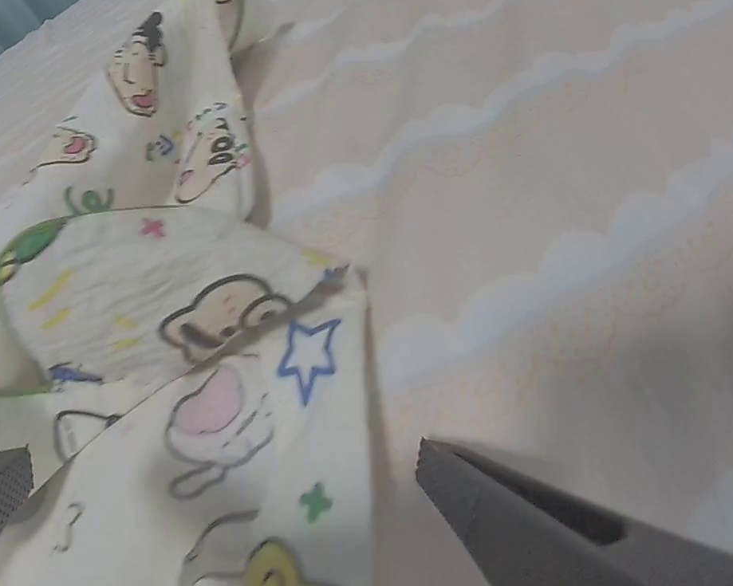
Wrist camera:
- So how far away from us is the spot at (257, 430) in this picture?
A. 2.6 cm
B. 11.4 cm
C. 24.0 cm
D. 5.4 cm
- B.
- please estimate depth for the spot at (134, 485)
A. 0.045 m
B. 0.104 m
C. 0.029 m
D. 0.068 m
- B.
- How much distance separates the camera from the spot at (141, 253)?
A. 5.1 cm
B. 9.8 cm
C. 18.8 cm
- B.
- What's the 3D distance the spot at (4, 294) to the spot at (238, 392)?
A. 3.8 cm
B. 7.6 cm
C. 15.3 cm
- B.
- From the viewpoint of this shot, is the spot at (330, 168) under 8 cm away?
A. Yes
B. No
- B.
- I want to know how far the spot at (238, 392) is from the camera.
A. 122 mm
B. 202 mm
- A.
